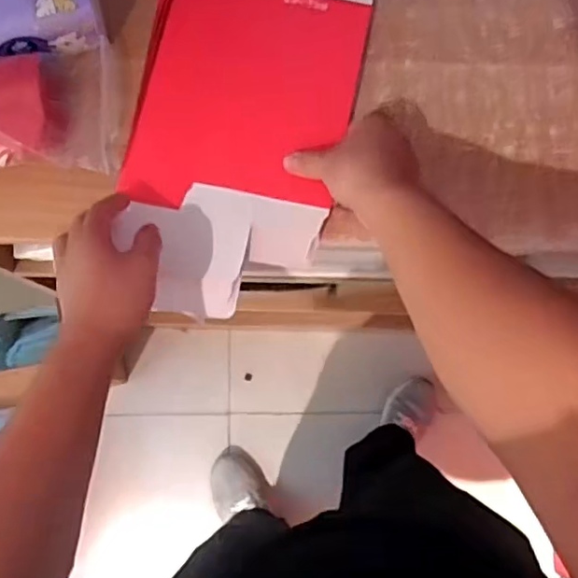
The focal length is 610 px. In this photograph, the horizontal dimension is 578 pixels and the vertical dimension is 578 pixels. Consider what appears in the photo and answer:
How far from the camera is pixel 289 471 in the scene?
4.174 ft

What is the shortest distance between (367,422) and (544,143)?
855 mm

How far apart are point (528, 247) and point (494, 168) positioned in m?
0.072

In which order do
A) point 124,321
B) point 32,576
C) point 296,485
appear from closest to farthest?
point 32,576, point 124,321, point 296,485

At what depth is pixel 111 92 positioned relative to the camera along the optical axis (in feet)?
1.661

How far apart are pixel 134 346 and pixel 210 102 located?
0.838m

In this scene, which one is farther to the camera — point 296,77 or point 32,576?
point 296,77

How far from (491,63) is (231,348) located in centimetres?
88.6

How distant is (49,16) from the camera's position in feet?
1.551

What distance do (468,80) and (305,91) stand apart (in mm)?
140

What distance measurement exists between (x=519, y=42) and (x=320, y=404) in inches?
35.19

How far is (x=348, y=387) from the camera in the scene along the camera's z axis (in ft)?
4.209

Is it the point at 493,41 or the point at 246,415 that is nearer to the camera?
the point at 493,41

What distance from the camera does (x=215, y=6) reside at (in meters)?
0.519

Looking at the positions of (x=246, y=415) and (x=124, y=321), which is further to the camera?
(x=246, y=415)

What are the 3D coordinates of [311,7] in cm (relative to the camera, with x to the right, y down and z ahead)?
(1.9, -24.4, 52.0)

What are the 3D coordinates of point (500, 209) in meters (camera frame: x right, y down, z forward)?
(0.176, -0.066, 0.513)

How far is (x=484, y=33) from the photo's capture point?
0.531 meters

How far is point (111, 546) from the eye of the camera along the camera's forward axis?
4.039 feet

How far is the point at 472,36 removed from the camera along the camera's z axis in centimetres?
53.1

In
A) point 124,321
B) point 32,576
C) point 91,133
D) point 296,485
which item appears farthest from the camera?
point 296,485

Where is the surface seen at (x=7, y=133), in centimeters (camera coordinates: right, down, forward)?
(-22.4, -12.4, 47.2)

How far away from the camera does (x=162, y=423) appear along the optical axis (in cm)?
128.5
